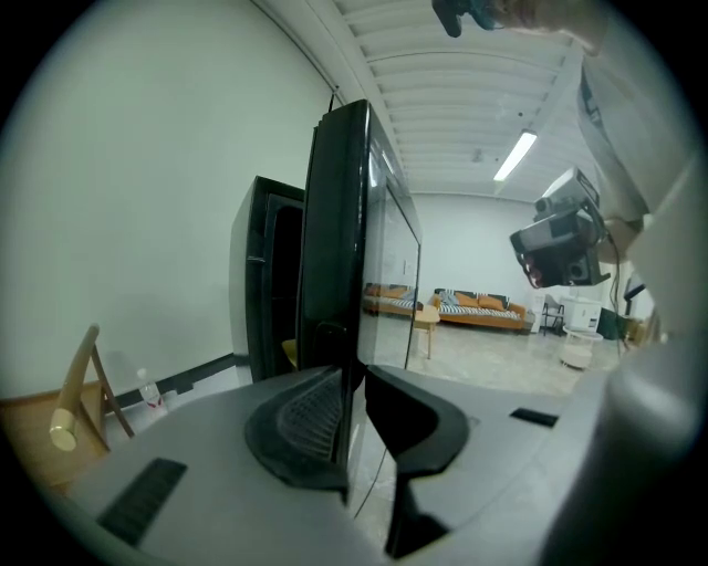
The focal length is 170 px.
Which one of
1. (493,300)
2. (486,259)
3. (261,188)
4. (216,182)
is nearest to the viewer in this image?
(261,188)

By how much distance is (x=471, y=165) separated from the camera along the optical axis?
2219 mm

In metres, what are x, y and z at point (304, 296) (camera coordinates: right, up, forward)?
(-0.033, -0.010, 0.112)

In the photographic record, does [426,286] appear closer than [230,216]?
No

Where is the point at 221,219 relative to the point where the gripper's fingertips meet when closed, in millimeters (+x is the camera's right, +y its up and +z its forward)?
(-554, 317, 459)

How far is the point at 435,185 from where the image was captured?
313.4cm

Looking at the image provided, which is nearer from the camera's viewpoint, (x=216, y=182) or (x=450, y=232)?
(x=216, y=182)

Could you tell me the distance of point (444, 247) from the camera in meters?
3.301

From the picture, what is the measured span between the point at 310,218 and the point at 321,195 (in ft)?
0.057

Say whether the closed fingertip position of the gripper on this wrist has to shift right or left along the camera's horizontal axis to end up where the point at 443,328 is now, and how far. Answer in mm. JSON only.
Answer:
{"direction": "right", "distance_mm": 1639}

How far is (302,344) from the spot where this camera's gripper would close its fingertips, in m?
0.045

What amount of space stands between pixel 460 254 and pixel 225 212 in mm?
3881

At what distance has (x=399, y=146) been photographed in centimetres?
218.1

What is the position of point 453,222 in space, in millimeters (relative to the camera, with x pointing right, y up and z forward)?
(2179, 1301, 3200)

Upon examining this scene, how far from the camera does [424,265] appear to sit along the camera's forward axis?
136.50 inches

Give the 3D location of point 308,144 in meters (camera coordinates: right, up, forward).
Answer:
(-0.310, 0.965, 0.947)

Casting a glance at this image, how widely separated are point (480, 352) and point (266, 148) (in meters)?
3.006

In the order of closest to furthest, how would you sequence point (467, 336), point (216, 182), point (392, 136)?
1. point (216, 182)
2. point (392, 136)
3. point (467, 336)

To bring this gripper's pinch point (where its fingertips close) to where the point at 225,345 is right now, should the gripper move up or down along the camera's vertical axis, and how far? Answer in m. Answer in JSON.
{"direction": "down", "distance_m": 0.238}

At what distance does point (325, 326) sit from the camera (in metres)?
0.105

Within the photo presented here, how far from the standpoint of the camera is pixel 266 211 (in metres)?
0.192

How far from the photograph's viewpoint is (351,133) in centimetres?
9.4

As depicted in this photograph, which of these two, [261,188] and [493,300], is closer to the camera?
[261,188]

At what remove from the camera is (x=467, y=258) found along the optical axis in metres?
3.146

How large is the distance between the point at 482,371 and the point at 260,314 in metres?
2.178

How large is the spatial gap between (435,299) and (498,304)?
1287 millimetres

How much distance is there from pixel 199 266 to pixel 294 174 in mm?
767
